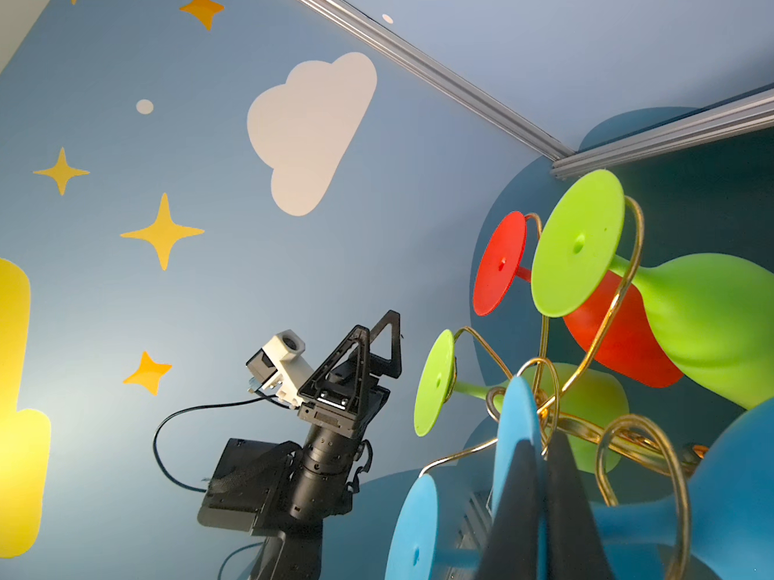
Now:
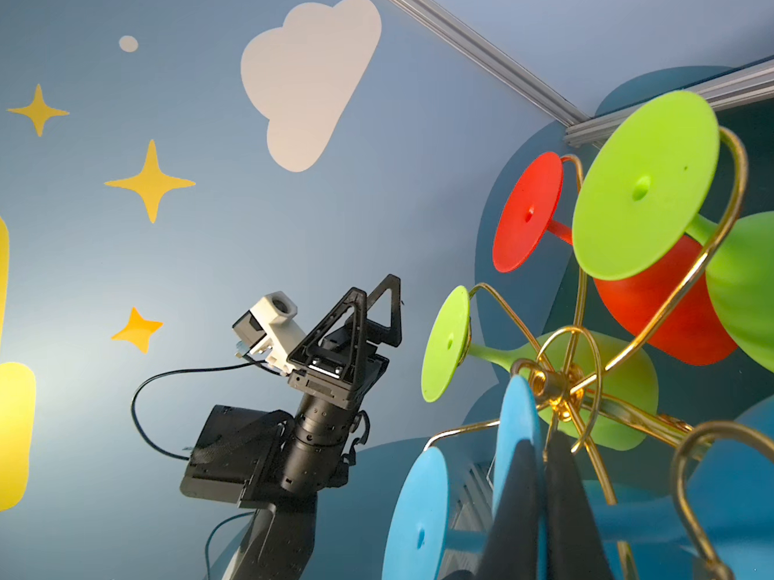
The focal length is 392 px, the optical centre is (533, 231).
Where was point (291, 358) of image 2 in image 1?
[301, 392]
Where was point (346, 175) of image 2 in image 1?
[345, 217]
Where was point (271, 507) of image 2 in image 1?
[280, 535]
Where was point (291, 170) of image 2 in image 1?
[293, 214]
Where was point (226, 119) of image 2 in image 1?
[233, 170]
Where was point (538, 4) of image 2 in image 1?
[518, 57]
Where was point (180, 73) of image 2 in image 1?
[190, 131]
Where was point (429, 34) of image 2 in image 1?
[420, 83]
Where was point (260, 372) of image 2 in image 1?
[270, 406]
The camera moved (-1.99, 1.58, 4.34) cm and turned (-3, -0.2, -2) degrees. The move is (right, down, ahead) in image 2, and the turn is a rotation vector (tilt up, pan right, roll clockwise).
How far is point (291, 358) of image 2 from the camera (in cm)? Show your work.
Match in image 1: (301, 392)
Lens distortion: small, but non-square pixels can throw off triangulation
Estimated depth ≈ 35.7 cm
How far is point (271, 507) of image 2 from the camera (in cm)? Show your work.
Match in image 1: (280, 535)
Lens distortion: small, but non-square pixels can throw off triangulation
Estimated depth ≈ 37.4 cm
